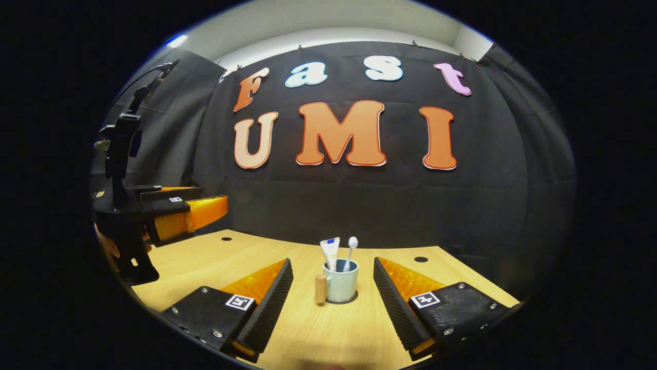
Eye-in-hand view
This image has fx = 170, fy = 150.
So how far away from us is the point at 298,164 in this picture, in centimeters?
approximately 66.5 centimeters

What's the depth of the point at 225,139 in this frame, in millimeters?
approximately 738 millimeters

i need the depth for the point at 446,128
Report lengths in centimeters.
approximately 51.1 centimeters

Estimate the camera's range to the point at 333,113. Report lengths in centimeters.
approximately 60.8 centimeters

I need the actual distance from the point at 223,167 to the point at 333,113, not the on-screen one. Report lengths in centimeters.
approximately 64.9 centimeters

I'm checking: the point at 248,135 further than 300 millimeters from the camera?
yes

